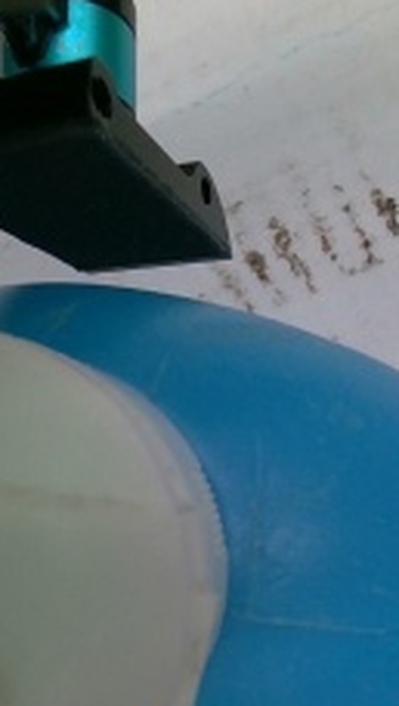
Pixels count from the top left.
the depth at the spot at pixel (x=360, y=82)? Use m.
0.238
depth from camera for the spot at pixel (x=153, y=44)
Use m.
0.251
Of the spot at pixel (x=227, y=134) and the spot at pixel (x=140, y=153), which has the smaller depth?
spot at pixel (x=140, y=153)
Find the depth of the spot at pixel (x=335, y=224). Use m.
0.231
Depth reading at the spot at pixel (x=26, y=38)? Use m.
0.081
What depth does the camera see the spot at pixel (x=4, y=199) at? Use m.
0.089
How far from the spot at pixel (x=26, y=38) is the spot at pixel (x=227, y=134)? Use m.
0.167
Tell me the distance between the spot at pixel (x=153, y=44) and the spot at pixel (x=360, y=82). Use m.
0.072
